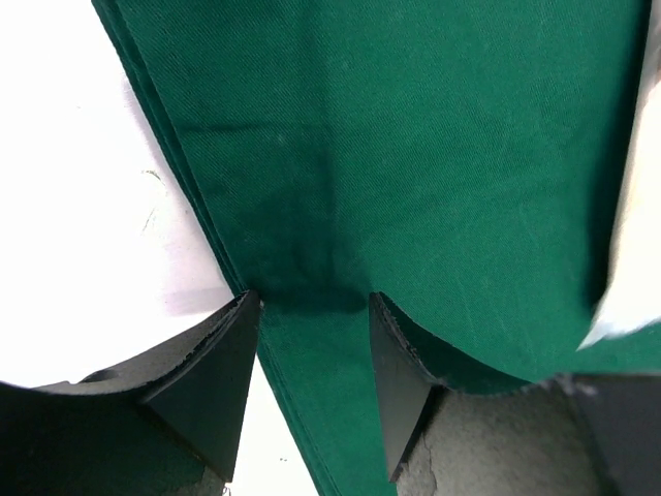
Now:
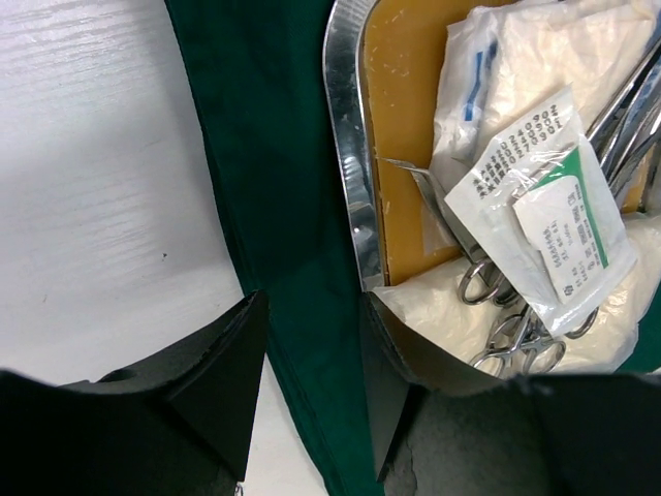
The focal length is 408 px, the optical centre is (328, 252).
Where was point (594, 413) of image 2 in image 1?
on the gripper
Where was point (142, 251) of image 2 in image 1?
hidden
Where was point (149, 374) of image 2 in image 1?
on the gripper
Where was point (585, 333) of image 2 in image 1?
hidden
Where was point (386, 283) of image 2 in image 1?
hidden
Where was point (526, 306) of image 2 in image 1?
hidden
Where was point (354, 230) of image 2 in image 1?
hidden
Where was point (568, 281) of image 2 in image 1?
hidden
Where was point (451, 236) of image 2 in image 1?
hidden
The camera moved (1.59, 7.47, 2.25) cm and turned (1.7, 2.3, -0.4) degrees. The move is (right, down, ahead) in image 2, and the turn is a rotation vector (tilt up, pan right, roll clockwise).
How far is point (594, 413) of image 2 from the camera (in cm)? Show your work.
Match in image 1: it moves with the camera, so can't triangulate
Estimated depth ≈ 3.2 cm
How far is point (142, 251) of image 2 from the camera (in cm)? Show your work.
Match in image 1: hidden, so can't triangulate
Estimated depth ≈ 15.4 cm
